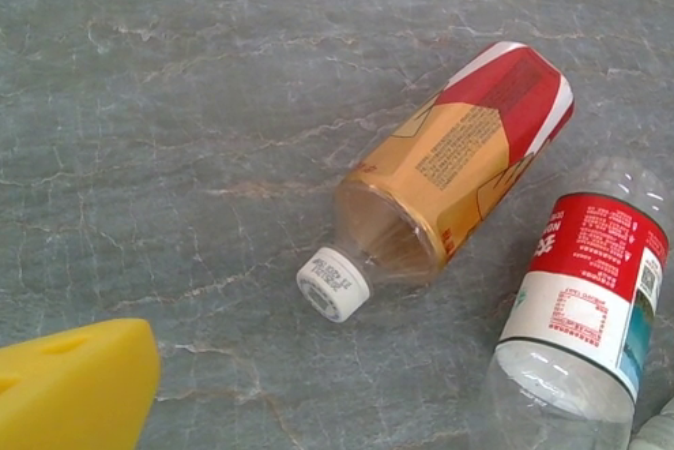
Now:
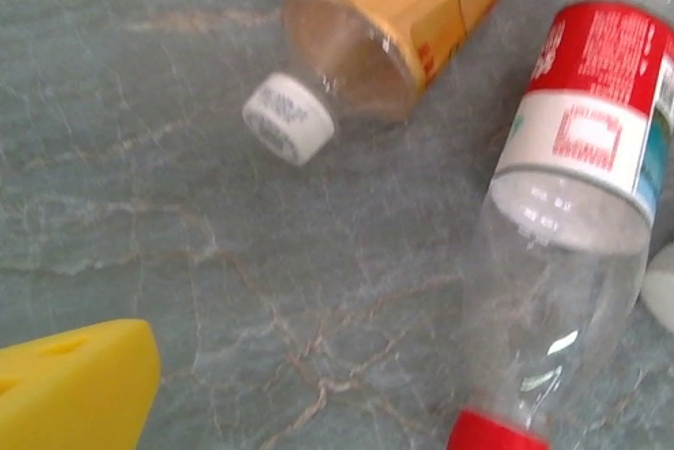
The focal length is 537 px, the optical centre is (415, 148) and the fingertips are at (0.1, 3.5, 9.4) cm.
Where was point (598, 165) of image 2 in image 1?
[587, 341]
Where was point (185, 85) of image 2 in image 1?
[248, 243]
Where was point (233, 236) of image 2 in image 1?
[274, 380]
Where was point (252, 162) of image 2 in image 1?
[296, 314]
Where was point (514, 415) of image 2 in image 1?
out of view
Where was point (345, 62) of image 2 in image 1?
[382, 240]
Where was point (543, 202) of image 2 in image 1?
[542, 369]
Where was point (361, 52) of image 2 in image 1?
[396, 233]
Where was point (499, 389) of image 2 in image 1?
out of view
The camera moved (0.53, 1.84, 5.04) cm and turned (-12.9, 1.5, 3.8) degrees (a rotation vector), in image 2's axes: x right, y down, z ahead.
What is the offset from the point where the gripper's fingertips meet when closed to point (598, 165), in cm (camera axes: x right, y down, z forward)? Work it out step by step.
Match in image 1: (587, 341)
Lens distortion: small
With the camera's turn undone = (587, 341) rotated by (12.9, -1.5, -3.8) degrees = (571, 201)
Parallax in y = 201 - 165 = 36 px
Pixels from centre = 201 - 148 = 53 px
Depth = (focal length * move down - pixels from centre * move ahead) / parallax = (537 * 1.84 - 53 * 5.04) / 36 = (988.08 - 267.12) / 36 = 720.96 / 36 = 20.0 cm
Right of the camera = (x - centre x) * depth / focal length = (598 - 415) * 20.0 / 537 = 6.8 cm
Down from the camera = (y - centre y) * depth / focal length = (165 - 148) * 20.0 / 537 = 0.6 cm
From the fingertips = (right, down, depth) - fingertips = (6.8, 0.6, 20.0) - (0.1, 3.5, 9.4) = (6.7, -2.9, 10.6) cm
Would closing now pinch that exact spot? no
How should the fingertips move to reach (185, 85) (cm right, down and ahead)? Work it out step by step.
Match in image 1: (248, 243)
Lens distortion: small
With the camera's turn undone = (248, 243) rotated by (12.9, -1.5, -3.8) degrees = (238, 133)
Parallax in x = 238 - 185 = 53 px
Pixels from centre = 238 - 415 = -177 px
Depth = (focal length * move right - pixels from centre * move ahead) / parallax = (537 * 0.53 - (-177) * 5.04) / 53 = (284.61 - (-892.08)) / 53 = 1176.69 / 53 = 22.2 cm
Right of the camera = (x - centre x) * depth / focal length = (185 - 415) * 22.2 / 537 = -9.5 cm
Down from the camera = (y - centre y) * depth / focal length = (85 - 148) * 22.2 / 537 = -2.6 cm
From the fingertips = (right, down, depth) - fingertips = (-9.5, -2.6, 22.2) - (0.1, 3.5, 9.4) = (-9.6, -6.1, 12.8) cm
Would closing now pinch that exact spot? no
